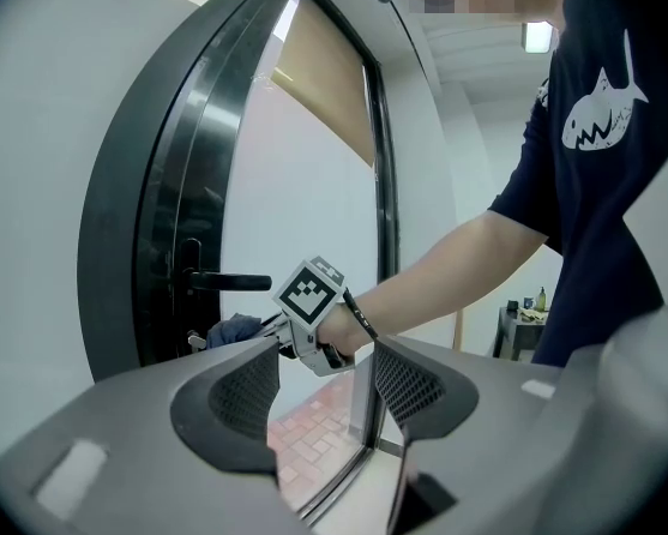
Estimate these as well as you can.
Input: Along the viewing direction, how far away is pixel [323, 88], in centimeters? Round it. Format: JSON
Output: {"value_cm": 43}
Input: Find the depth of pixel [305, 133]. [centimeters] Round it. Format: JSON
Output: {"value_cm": 41}
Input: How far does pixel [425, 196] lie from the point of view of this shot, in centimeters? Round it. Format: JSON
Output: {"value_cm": 83}
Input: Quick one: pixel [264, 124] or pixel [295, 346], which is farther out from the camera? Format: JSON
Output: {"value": "pixel [264, 124]"}
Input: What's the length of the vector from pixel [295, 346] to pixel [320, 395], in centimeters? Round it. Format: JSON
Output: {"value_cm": 42}
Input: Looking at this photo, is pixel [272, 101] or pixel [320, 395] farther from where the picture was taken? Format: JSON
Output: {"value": "pixel [320, 395]"}
